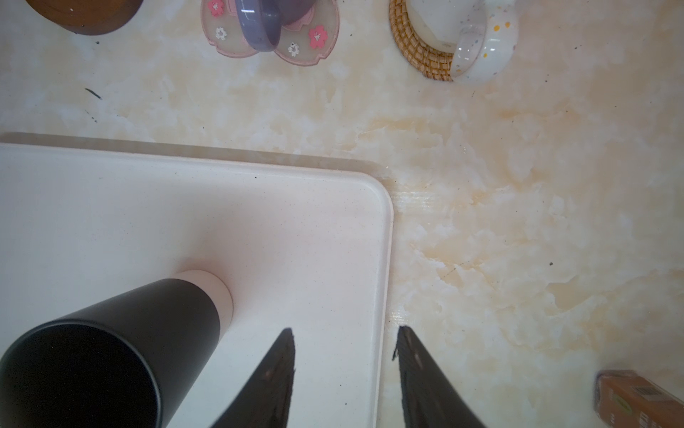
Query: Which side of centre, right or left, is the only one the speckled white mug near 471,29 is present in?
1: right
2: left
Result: 1
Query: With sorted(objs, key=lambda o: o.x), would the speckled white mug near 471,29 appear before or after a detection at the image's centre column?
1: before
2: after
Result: 2
